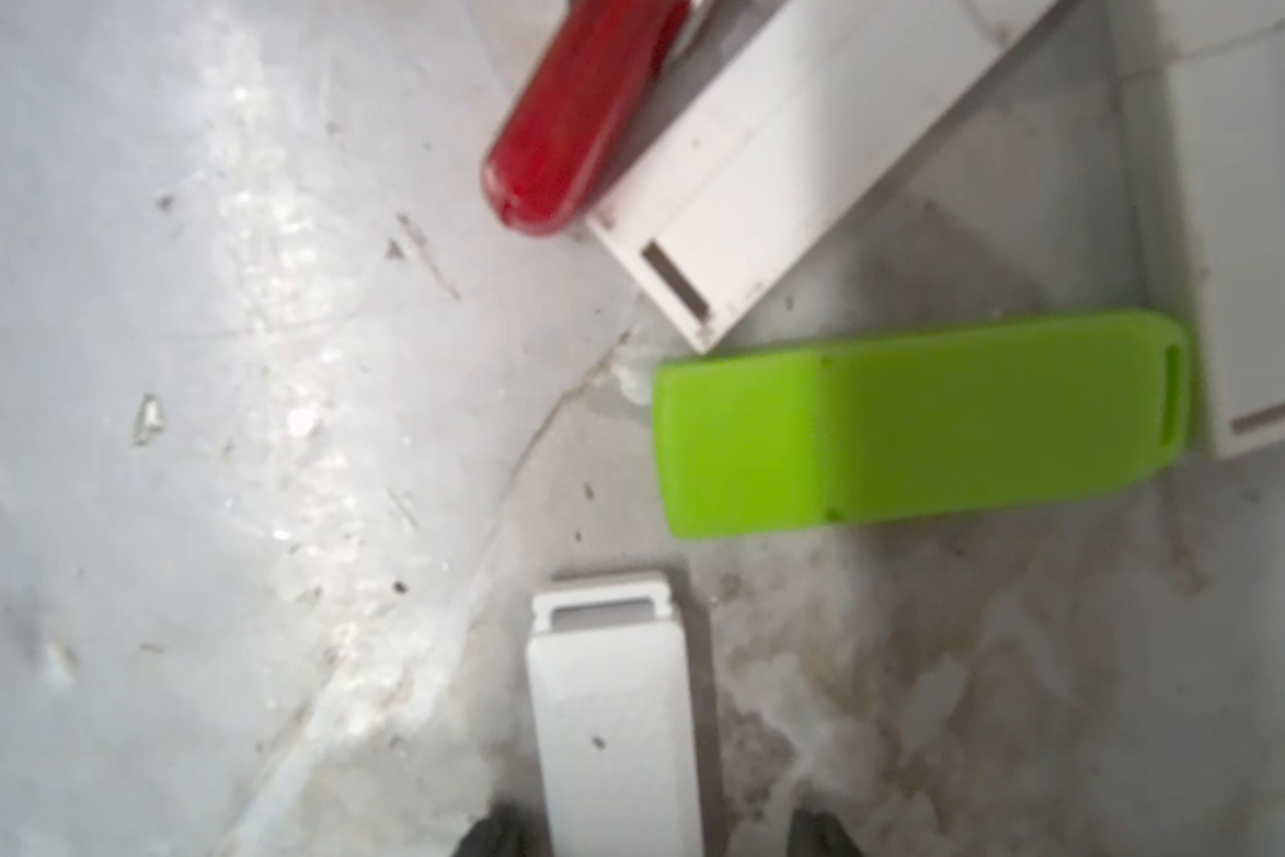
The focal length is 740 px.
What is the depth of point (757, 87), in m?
0.070
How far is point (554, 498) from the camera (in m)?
0.086
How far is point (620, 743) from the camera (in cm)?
8.9
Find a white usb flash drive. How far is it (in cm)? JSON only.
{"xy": [621, 749], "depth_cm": 8.9}
